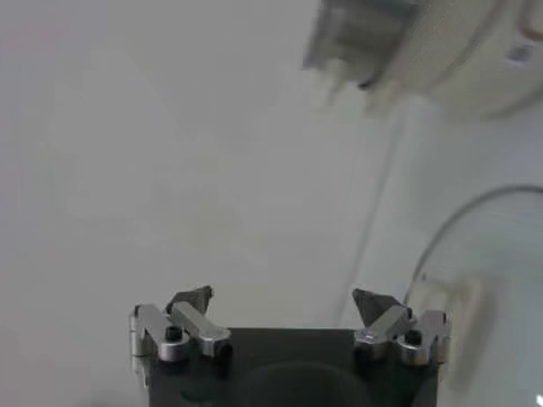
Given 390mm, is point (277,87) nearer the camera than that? no
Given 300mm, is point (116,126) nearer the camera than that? no
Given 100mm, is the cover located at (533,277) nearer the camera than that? no
